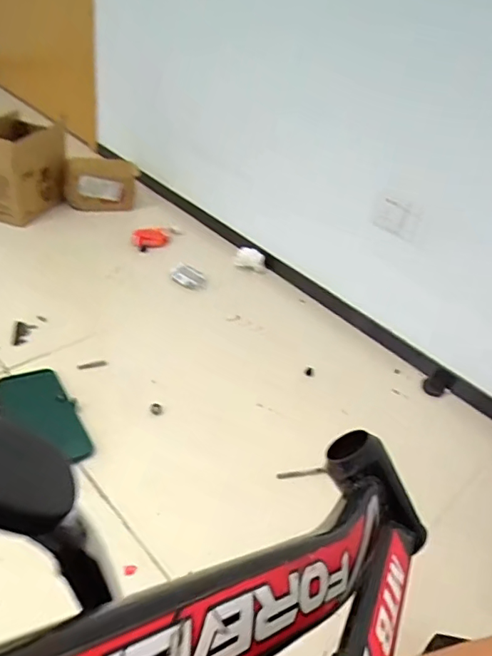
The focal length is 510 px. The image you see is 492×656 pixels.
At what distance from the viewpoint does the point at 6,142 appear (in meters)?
1.33

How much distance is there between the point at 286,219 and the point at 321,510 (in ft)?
2.71

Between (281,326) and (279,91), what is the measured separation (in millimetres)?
606

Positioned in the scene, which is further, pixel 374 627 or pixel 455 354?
pixel 455 354

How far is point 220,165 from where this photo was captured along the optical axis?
54.15 inches

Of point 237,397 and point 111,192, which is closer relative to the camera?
point 237,397

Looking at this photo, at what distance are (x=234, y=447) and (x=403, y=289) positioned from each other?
28.07 inches

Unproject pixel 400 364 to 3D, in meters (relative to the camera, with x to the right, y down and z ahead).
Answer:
(0.386, 0.092, 1.264)

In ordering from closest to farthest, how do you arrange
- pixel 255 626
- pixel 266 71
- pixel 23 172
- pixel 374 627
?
pixel 255 626 → pixel 374 627 → pixel 266 71 → pixel 23 172

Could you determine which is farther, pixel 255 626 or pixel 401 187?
pixel 401 187

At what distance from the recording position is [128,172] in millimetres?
1575

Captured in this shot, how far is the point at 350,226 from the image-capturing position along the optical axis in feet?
4.38

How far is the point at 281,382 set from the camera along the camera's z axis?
3.849 feet

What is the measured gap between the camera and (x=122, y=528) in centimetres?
84.9

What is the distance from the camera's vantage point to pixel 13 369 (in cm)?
107.7

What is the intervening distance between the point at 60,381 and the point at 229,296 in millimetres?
509

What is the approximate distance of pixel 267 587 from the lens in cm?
28.2

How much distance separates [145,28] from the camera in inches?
48.57

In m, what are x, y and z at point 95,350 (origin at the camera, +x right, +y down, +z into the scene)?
(-0.342, 0.051, 1.150)

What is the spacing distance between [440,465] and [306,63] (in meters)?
0.85

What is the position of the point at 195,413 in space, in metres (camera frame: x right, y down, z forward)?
(-0.107, 0.183, 1.076)

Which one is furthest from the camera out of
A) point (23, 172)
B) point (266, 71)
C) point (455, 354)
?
point (23, 172)

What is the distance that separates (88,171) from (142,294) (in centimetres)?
47.5
